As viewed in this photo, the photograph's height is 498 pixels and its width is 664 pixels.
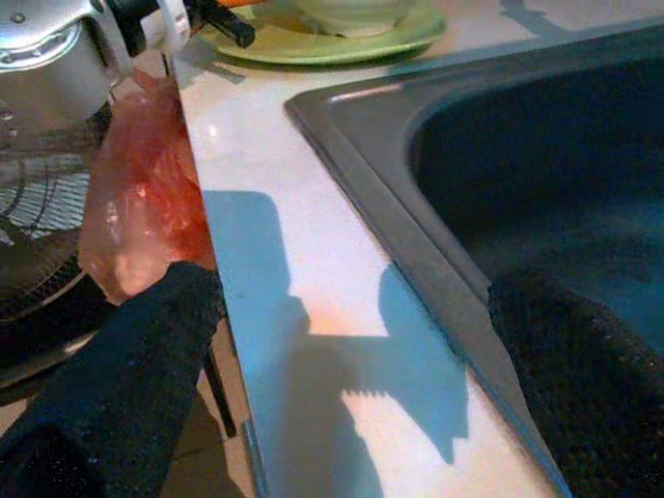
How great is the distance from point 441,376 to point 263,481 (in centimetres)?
5.8

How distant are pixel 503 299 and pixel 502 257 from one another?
30.6 centimetres

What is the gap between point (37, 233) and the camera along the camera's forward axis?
55.1cm

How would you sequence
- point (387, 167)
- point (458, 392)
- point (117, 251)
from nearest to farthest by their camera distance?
1. point (458, 392)
2. point (387, 167)
3. point (117, 251)

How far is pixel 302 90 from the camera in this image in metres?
0.289

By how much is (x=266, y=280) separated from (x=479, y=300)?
0.078 m

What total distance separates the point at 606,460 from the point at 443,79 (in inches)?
10.68

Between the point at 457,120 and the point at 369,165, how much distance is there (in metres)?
0.102

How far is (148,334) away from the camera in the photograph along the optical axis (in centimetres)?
7.1

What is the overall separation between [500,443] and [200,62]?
35.0cm

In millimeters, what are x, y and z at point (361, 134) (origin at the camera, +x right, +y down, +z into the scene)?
(19, -62, 238)

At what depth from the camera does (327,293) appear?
151 millimetres

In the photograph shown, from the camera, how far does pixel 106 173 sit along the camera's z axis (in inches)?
19.11

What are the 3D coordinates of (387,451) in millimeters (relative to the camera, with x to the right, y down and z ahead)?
(16, 55, 109)

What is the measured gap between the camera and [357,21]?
33.6 centimetres

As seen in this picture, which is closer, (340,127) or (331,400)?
(331,400)

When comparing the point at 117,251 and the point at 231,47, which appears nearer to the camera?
the point at 231,47

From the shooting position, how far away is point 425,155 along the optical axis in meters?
0.271

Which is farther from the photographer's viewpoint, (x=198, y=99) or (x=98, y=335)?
(x=198, y=99)

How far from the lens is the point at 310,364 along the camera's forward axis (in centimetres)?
13.1

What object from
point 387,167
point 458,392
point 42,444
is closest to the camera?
point 42,444

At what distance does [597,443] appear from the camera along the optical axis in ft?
0.224

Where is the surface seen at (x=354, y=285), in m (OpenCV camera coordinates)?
(0.010, 0.016, 0.153)
